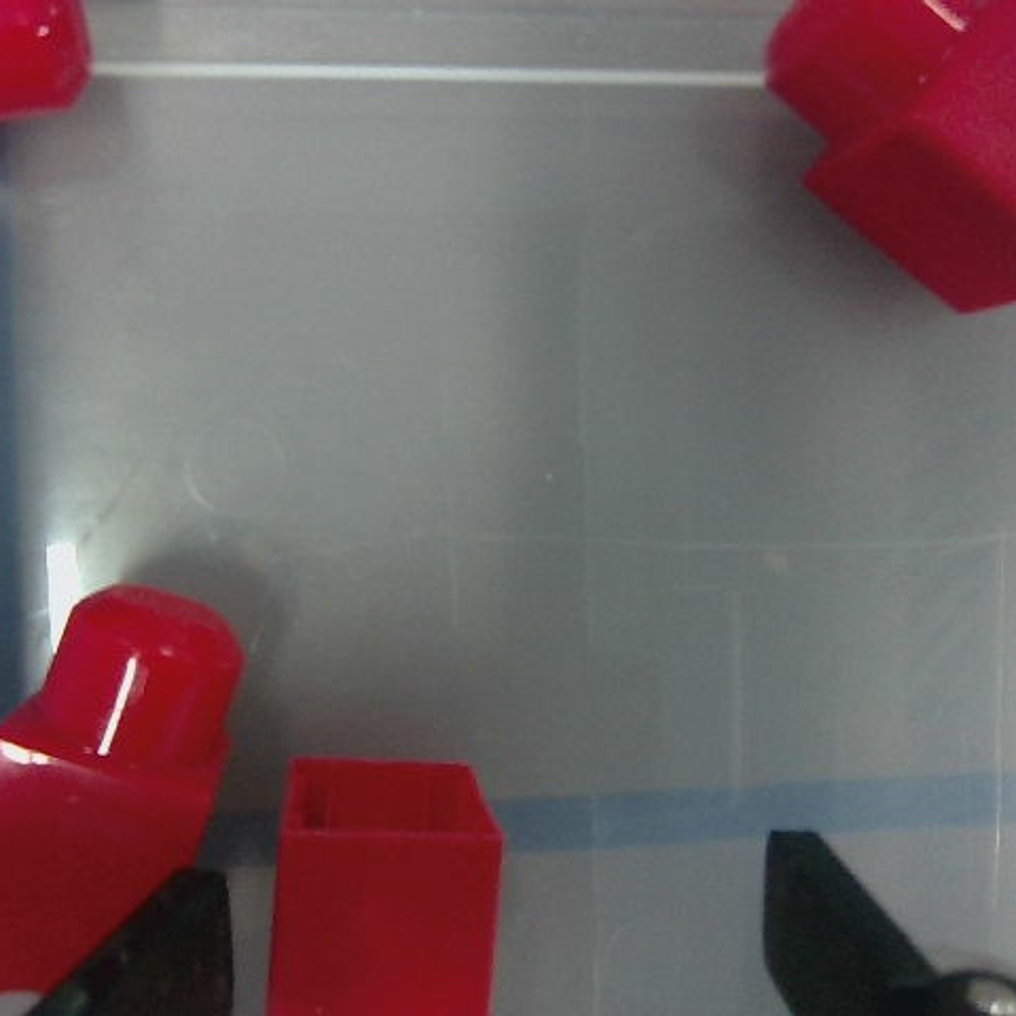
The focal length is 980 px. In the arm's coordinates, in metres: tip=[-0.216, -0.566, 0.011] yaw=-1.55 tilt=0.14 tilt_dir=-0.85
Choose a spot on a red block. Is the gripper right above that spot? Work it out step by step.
Red block: at (379, 890)
Where the gripper would land: (481, 863)
Error right in the image: about -0.019 m
Error up in the image: about 0.006 m, after correcting for the viewing angle (in raw pixels, the point is below the landing spot)
Image right, in the arm's axes = (cos(yaw), sin(yaw)) = (cos(-1.55), sin(-1.55)) = (0.021, -1.000)
Image up, in the arm's axes = (-sin(yaw), cos(yaw)) = (1.000, 0.021)
Move = error right * image right + error up * image up = -0.019 * (0.021, -1.000) + 0.006 * (1.000, 0.021) = (0.006, 0.019) m
Target = tip + move = (-0.216, -0.566) + (0.006, 0.019) = (-0.210, -0.547) m
Length of the move = sqrt(0.006^2 + 0.019^2) = 0.01992 m
Lined up (within 0.02 m)? 0.01992 < 0.02, so yes
